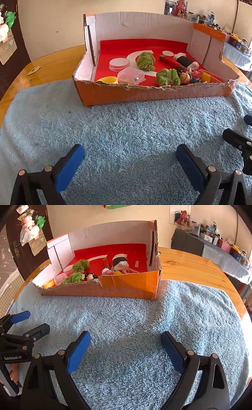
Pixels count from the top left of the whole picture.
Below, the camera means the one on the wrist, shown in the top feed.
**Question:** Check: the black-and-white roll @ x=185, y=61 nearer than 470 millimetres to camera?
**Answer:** Yes

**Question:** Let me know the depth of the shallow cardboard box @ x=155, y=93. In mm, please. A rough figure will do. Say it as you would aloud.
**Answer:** One hundred twenty-seven millimetres

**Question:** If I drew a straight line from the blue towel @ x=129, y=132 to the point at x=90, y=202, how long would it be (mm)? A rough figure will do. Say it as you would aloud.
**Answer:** Eighty-eight millimetres

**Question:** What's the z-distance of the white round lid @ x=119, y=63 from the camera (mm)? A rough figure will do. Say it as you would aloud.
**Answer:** One hundred ninety-seven millimetres

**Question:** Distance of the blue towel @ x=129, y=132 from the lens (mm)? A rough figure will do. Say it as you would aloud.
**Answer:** One hundred twenty-two millimetres

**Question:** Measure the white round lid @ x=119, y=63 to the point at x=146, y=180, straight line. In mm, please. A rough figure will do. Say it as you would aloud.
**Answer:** One hundred eighty-four millimetres

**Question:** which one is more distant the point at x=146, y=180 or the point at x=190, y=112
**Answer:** The point at x=190, y=112

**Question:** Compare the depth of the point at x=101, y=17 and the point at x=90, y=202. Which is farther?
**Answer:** The point at x=101, y=17

